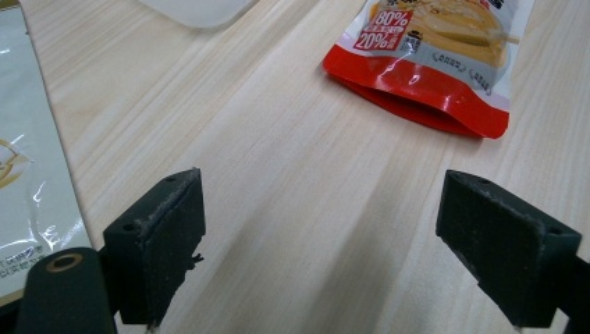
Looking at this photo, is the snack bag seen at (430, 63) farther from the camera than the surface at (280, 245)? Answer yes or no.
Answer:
yes
